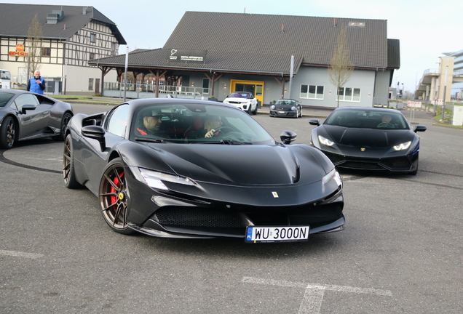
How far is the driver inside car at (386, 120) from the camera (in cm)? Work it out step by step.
Opposite edges: (376, 126), (394, 126)
Actual size ≈ 35.2 cm
Apparent size = 394 - 376 = 18 px
Focal length ≈ 540 px
Depth = focal length × actual size / apparent size = 540 × 35.2 / 18 = 1056.0 cm
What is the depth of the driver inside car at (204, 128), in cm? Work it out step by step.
Opposite edges: (187, 136), (220, 117)
Actual size ≈ 39.2 cm
Apparent size = √((220 - 187)² + (136 - 117)²) = 38 px
Depth = focal length × actual size / apparent size = 540 × 39.2 / 38 = 557.1 cm
